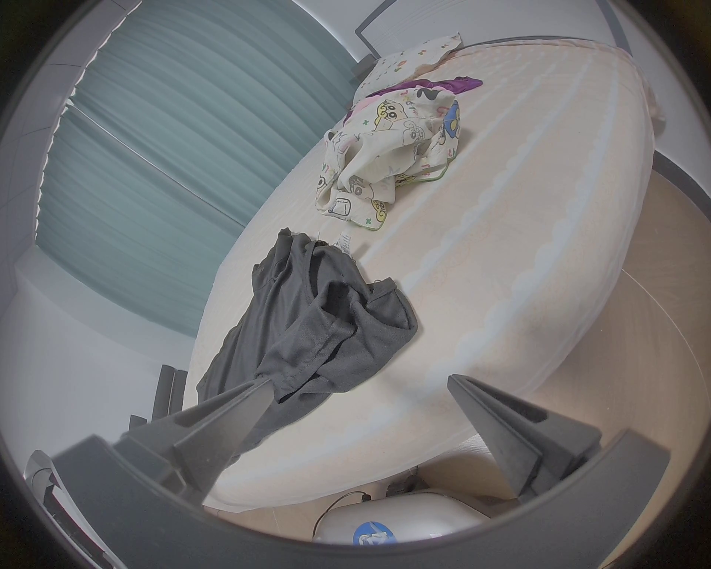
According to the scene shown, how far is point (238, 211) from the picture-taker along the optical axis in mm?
1445

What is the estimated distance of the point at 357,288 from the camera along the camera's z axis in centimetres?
20.0

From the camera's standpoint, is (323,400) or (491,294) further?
(323,400)

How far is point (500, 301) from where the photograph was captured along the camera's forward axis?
114 millimetres

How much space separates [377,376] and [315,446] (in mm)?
98

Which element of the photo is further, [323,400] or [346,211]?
[346,211]

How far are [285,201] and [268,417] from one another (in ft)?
2.367

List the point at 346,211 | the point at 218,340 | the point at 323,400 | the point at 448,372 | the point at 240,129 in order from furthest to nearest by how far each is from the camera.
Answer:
1. the point at 240,129
2. the point at 218,340
3. the point at 346,211
4. the point at 323,400
5. the point at 448,372

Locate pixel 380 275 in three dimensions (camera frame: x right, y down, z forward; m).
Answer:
(0.027, -0.009, 0.203)

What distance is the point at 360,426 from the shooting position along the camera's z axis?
0.136 m

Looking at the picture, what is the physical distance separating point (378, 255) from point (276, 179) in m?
1.606

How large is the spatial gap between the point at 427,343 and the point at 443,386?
0.034 metres

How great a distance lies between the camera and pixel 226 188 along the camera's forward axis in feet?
4.228

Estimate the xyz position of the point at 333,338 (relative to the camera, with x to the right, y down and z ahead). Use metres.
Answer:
(-0.019, 0.047, 0.162)

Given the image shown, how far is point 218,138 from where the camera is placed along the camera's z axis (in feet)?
3.381

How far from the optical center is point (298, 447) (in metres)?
0.157

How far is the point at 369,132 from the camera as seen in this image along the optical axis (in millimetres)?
178

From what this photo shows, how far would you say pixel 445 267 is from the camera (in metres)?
0.156

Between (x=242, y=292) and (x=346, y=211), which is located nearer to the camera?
(x=346, y=211)

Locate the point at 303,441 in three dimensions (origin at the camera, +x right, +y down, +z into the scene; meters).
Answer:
(-0.052, 0.159, 0.158)

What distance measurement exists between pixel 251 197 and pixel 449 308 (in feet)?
5.775

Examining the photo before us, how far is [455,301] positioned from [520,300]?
47mm

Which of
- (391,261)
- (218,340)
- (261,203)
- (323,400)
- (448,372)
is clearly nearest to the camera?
(448,372)
